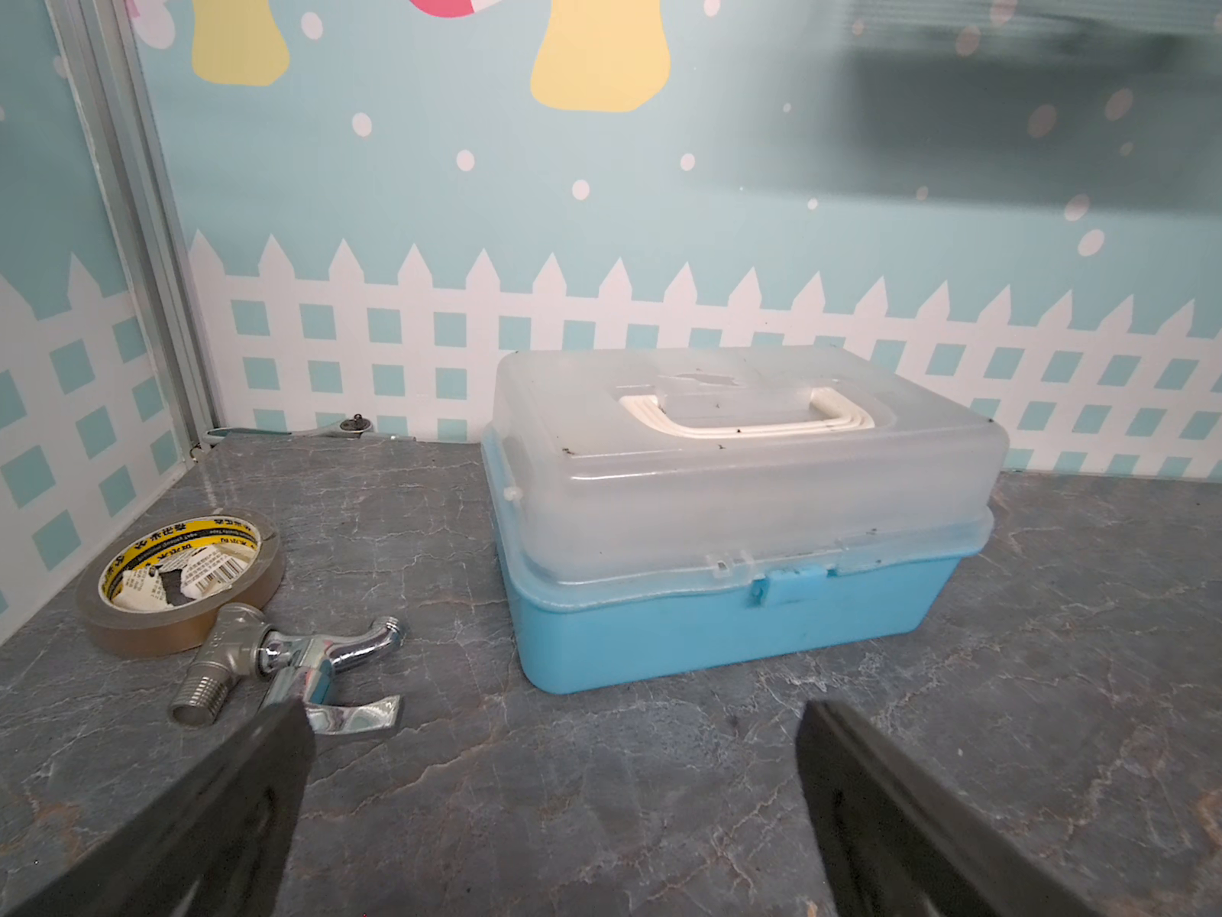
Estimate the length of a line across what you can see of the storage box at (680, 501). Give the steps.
Actual size ≈ 26.0 cm
Opposite edges: (497, 530), (1005, 450)
Apparent size = sqrt((1005 - 497)^2 + (530 - 450)^2) = 514 px
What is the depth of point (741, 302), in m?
0.470
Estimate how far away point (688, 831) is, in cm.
21.5
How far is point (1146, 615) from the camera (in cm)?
34.3
